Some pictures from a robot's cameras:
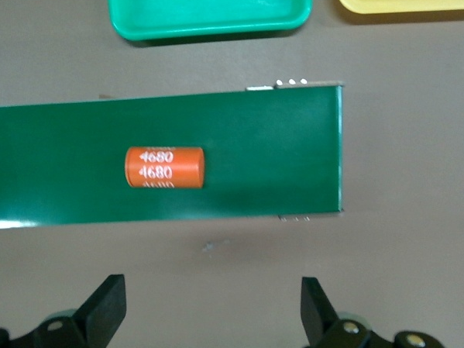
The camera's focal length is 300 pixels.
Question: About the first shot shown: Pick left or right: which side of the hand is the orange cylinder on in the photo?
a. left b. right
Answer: a.

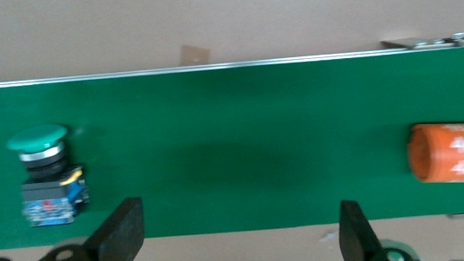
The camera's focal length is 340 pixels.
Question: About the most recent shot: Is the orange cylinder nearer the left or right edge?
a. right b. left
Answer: a.

